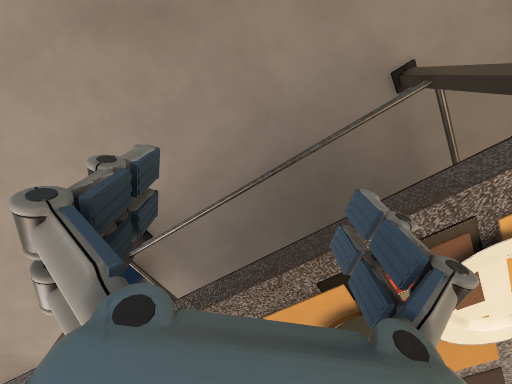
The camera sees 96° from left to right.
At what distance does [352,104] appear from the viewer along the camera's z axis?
3.163ft

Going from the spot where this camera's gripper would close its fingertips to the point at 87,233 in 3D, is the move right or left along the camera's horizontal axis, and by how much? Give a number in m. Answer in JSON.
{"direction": "left", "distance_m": 0.045}

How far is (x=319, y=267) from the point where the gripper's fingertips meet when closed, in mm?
250

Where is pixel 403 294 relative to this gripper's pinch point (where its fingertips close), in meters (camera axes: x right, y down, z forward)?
(0.203, 0.134, 0.166)

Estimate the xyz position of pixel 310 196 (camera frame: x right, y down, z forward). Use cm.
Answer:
(27.6, 2.3, 116.2)

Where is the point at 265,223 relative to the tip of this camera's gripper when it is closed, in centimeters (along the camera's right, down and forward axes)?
(5.2, 16.3, 108.4)

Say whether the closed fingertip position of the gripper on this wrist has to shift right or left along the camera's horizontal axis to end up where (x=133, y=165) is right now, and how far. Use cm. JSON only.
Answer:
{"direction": "left", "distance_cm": 5.6}

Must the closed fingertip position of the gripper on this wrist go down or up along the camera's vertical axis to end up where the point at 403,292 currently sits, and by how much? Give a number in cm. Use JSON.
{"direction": "down", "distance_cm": 13.1}

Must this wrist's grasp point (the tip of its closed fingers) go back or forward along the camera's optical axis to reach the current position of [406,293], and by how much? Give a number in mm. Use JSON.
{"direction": "forward", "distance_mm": 165}

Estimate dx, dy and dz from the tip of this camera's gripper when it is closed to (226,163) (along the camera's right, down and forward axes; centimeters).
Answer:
(-13.7, -14.0, 92.4)

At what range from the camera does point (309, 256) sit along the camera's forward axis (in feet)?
1.15

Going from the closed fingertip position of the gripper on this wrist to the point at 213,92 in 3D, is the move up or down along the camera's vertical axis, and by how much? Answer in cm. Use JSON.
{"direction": "up", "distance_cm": 41.1}

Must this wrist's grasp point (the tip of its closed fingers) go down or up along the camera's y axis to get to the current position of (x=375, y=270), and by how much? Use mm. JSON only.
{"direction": "down", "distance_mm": 35}

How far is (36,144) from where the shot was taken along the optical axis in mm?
1015

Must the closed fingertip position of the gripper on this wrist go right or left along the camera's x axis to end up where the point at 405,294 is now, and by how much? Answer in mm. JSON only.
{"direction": "right", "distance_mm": 206}

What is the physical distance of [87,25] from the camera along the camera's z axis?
823mm

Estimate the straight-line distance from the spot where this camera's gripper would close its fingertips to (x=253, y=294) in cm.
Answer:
27.9
